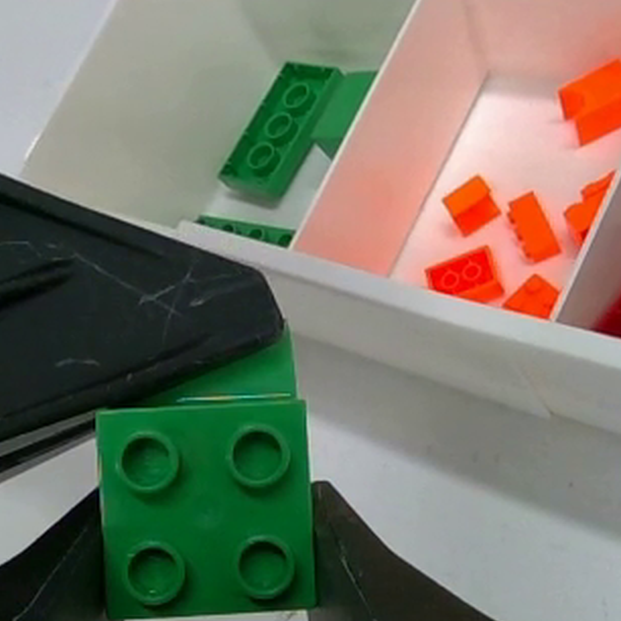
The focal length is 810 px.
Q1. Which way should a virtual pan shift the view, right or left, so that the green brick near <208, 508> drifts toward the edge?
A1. right

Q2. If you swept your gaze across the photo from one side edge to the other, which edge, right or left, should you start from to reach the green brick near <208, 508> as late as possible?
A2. right

